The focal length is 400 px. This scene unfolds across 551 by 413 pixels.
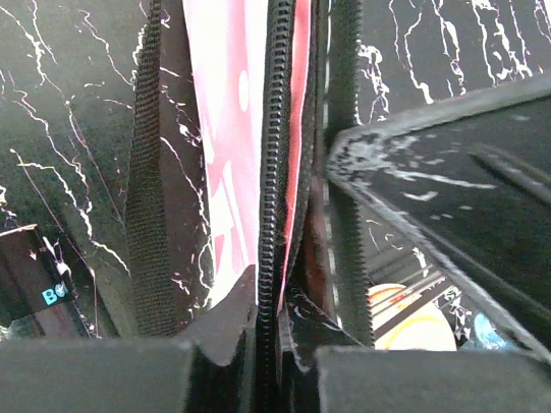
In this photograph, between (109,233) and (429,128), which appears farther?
(109,233)

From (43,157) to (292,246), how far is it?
23.6 cm

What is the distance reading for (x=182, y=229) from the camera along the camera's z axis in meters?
0.30

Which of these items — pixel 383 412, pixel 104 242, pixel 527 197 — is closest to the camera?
pixel 383 412

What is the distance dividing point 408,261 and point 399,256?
1.2cm

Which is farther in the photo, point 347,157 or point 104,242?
point 104,242

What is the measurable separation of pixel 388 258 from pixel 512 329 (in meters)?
0.30

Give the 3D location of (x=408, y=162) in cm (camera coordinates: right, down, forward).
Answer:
(2.9, -1.0, 8.7)

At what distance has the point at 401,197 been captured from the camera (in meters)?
0.09

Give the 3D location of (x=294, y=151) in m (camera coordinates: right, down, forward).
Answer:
(0.004, -0.013, 0.093)

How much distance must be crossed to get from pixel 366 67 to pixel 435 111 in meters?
0.31

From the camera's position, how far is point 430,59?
0.39m

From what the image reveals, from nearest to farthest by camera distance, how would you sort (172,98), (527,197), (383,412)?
1. (383,412)
2. (527,197)
3. (172,98)

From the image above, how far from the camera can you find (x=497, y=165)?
0.07 m

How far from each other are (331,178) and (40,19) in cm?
26.9

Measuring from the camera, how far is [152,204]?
11.36 inches

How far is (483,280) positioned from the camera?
0.08 metres

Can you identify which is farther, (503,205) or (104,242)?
(104,242)

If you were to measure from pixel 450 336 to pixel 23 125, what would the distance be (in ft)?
1.12

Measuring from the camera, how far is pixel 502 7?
43.2 cm

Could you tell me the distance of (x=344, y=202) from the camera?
10.1cm

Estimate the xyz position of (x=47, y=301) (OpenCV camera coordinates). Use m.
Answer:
(-0.127, 0.053, 0.216)

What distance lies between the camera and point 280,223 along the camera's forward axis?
0.304ft
